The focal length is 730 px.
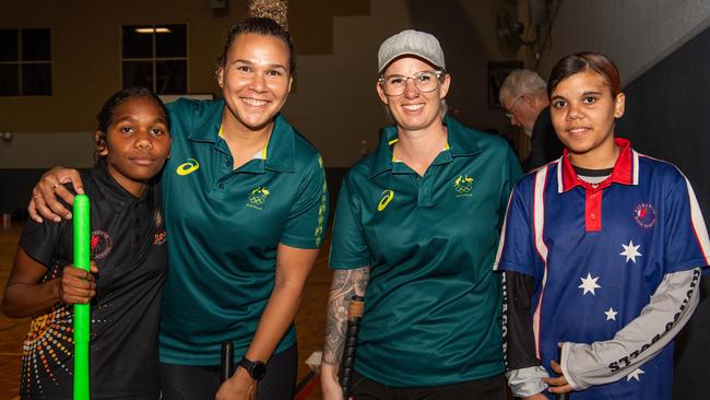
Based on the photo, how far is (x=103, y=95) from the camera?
16.5 metres

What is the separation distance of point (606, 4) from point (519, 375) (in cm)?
388

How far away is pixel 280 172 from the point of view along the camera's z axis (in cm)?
214

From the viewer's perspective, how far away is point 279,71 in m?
2.13

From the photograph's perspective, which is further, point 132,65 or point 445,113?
point 132,65

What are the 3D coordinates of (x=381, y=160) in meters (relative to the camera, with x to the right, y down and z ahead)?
(0.08, -0.12, 2.11)

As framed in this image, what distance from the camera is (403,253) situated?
77.6 inches

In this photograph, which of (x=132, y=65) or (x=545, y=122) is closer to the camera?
(x=545, y=122)

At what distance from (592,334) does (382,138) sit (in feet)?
2.70

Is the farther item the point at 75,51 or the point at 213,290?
the point at 75,51

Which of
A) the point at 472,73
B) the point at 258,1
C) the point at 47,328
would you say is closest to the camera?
the point at 47,328

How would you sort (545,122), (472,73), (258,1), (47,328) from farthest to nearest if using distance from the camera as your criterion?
(472,73) → (545,122) → (258,1) → (47,328)

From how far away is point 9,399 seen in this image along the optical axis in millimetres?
4176

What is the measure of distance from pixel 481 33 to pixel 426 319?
14.6 metres

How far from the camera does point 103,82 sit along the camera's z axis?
54.1 feet

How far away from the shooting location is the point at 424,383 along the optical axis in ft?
6.39

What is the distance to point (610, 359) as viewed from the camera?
5.89ft

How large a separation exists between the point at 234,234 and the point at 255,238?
0.06 meters

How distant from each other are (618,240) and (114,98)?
4.73 ft

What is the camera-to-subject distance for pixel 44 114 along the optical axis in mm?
16641

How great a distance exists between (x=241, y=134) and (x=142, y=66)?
1518 centimetres

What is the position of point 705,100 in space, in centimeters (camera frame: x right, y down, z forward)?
(120, -34, 250)

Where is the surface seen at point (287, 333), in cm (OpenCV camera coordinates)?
(-21, 42, 227)
